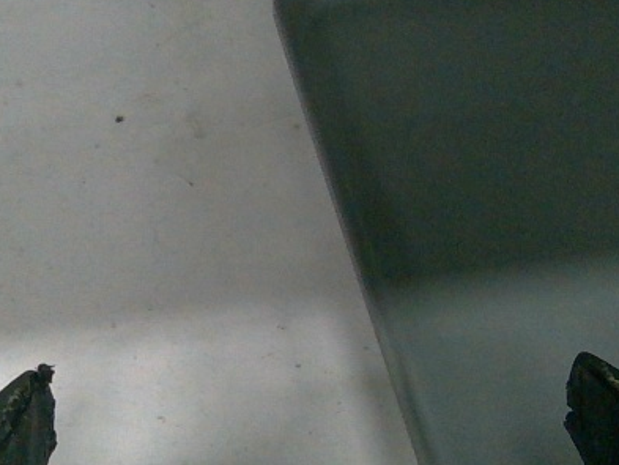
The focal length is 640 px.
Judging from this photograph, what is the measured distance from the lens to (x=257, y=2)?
22.3cm

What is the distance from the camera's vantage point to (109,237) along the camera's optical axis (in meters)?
0.159

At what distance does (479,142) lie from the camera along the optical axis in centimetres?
18.5

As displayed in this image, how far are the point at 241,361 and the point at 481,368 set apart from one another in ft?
0.171

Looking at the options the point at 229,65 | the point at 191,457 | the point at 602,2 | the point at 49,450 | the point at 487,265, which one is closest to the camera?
the point at 49,450

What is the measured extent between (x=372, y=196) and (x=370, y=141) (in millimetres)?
20

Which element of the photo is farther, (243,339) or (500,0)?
(500,0)

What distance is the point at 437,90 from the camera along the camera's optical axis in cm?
19.6

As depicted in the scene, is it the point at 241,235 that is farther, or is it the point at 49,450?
the point at 241,235

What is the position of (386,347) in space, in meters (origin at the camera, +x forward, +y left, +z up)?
(0.143, -0.017, -0.025)

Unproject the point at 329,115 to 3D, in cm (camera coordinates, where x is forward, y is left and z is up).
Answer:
(18.6, -0.5, 3.4)

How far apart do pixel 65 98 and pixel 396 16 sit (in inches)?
4.37

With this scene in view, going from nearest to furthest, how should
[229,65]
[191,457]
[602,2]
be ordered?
[191,457]
[229,65]
[602,2]

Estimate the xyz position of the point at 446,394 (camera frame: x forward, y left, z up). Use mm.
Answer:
(136, -28, -34)

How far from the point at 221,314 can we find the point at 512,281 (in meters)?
0.069

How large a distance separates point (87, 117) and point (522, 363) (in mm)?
135

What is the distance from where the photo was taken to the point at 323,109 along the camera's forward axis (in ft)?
0.612

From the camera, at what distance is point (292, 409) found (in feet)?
0.447

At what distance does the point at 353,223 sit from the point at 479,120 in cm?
5.6

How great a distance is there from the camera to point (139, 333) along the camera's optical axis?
0.471 ft

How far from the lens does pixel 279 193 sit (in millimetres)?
172

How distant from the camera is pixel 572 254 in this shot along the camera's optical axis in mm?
161

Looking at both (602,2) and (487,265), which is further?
(602,2)
